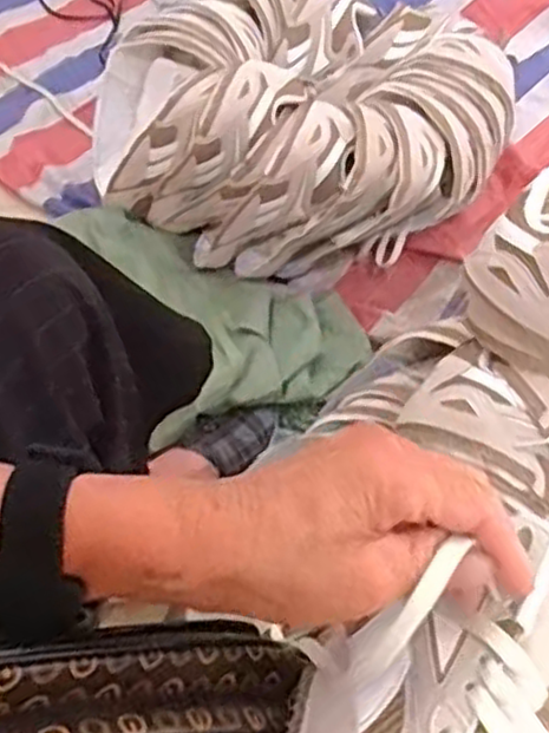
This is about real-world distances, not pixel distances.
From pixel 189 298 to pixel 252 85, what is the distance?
24.4cm

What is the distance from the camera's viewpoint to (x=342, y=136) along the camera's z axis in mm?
854

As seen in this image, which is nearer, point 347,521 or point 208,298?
point 347,521

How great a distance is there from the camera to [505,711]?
0.316 m

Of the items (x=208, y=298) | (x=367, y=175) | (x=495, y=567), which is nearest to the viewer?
(x=495, y=567)

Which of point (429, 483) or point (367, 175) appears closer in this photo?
point (429, 483)

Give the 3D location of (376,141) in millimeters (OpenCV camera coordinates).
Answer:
(107, -238, 847)

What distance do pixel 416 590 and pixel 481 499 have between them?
0.131 ft

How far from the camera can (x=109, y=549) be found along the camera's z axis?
286mm

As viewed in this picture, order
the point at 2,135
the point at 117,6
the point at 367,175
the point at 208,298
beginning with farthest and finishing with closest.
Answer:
the point at 117,6
the point at 2,135
the point at 208,298
the point at 367,175

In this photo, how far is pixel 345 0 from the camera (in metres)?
1.003

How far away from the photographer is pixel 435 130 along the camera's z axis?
89.2 cm

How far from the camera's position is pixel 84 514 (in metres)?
0.292

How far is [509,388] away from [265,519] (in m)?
0.283

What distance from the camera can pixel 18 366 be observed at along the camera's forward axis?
400 millimetres

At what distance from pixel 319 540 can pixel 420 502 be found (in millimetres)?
40

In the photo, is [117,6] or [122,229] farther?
[117,6]

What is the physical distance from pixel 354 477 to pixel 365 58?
85.7 centimetres

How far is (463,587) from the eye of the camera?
31.6cm

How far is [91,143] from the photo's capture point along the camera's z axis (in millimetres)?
1107

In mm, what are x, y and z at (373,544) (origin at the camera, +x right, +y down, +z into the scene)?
(34, 60, 290)

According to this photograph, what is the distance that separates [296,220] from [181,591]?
0.667m

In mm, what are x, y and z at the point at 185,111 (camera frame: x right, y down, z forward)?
(-97, -279, 880)
